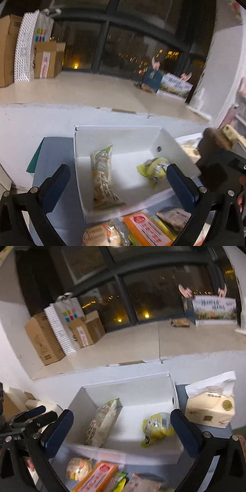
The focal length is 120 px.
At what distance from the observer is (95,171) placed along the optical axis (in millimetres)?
254

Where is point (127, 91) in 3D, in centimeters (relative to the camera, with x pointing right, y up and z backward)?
(2.5, 16.3, -58.7)

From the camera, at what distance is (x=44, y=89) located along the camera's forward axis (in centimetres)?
38.7

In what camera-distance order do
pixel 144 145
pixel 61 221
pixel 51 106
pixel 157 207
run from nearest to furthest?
pixel 61 221
pixel 157 207
pixel 51 106
pixel 144 145

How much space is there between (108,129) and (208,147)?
78.7cm

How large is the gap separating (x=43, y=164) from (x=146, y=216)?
31.0 cm

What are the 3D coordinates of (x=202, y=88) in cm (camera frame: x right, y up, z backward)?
(57.8, 25.9, -67.6)

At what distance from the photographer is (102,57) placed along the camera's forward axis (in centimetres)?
75.4

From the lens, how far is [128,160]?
0.37 m

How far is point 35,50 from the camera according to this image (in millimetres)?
384

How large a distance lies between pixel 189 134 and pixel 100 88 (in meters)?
0.52

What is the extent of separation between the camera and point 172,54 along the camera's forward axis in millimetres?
839

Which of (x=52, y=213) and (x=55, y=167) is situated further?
(x=55, y=167)

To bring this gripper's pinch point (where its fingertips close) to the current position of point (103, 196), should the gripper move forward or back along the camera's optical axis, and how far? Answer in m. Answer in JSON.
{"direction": "forward", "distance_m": 0.080}

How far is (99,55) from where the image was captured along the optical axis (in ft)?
2.35

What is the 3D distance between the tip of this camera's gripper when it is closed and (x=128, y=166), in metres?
0.24

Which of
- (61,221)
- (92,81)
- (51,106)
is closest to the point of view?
(61,221)

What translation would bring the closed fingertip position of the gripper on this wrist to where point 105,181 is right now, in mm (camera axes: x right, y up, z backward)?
(-35, -87, -110)

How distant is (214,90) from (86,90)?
0.81 m

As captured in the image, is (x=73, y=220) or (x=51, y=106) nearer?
(x=73, y=220)

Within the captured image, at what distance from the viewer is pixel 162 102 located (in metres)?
0.60

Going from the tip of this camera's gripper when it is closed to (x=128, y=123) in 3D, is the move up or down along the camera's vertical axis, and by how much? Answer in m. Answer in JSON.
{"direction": "up", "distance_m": 0.043}

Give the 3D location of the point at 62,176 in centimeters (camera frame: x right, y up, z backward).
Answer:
(-5.3, -4.6, -8.4)

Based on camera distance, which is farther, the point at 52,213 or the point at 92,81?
the point at 92,81

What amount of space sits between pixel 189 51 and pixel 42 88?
3.757ft

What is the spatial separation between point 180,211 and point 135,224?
0.14 metres

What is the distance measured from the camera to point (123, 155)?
0.39 m
